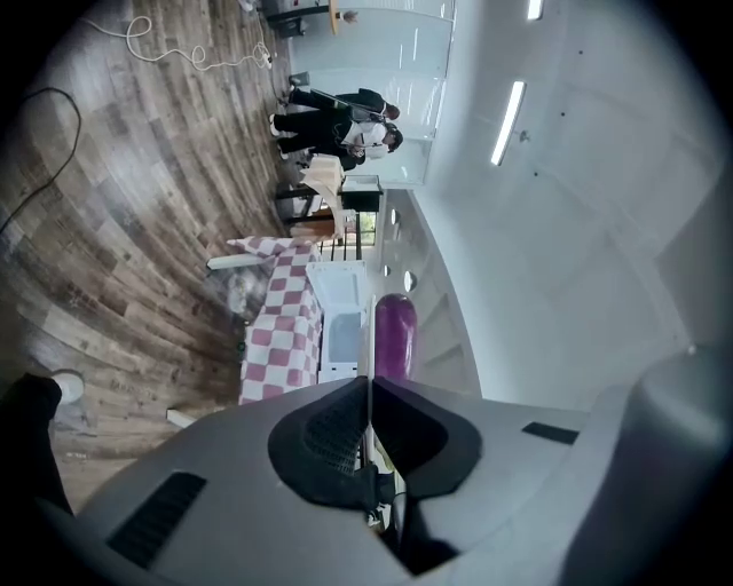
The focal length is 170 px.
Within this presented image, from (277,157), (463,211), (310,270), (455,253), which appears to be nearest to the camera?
(310,270)

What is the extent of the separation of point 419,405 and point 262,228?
75.15 inches

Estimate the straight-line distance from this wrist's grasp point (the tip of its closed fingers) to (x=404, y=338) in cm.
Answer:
4.2

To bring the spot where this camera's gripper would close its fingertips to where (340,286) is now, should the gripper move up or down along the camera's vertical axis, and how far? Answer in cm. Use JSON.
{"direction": "up", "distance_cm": 7.4}

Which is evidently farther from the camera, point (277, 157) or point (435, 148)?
point (435, 148)

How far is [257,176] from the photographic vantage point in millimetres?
1288

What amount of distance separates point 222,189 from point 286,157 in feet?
4.53

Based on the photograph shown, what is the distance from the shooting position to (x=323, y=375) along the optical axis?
0.75 meters

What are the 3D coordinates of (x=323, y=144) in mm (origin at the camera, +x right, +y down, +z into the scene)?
(-545, -1829, 1736)

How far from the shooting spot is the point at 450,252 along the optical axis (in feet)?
7.89

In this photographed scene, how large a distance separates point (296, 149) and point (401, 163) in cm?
206.2

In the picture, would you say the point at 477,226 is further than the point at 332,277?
Yes

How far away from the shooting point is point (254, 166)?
122.2 cm

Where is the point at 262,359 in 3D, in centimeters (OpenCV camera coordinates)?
(-39.0, 25.7, 56.3)

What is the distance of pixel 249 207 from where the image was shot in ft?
4.10

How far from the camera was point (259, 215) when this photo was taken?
142.6 cm

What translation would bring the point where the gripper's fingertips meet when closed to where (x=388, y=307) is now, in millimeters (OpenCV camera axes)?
(10, -40, 36)

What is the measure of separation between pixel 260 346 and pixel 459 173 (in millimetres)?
4131

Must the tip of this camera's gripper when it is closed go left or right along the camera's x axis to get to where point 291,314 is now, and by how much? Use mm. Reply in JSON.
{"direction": "left", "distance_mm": 320}

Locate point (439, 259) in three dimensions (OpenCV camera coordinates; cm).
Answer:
(105.7, -47.3, 241.2)

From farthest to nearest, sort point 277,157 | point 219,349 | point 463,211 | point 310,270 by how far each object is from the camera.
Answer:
1. point 463,211
2. point 277,157
3. point 219,349
4. point 310,270

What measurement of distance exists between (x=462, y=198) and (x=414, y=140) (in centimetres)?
164.3

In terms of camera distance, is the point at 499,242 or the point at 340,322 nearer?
the point at 340,322

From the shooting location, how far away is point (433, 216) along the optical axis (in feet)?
9.41

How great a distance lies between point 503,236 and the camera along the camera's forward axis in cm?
262.5

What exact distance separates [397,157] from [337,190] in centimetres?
214.8

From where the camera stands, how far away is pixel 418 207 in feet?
10.00
